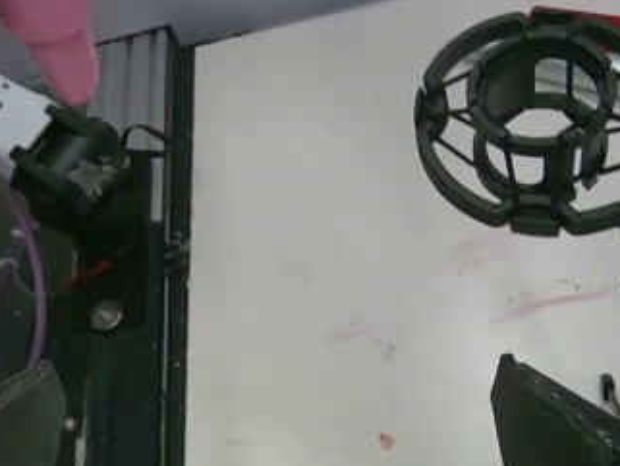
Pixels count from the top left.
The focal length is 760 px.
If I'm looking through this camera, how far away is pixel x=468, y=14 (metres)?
That's 0.785 meters.

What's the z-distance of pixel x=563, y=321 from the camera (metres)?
It's 0.572 meters away.

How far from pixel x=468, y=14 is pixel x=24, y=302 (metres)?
Somewhere around 0.523 meters.

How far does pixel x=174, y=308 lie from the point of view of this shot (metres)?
Around 0.671 meters.

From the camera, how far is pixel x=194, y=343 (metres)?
Depth: 0.642 meters.

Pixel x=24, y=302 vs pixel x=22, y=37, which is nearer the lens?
Pixel x=22, y=37 is closer.

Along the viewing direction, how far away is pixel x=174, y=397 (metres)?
Somewhere near 0.621 meters.

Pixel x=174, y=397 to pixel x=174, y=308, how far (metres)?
Looks like 0.085 meters.

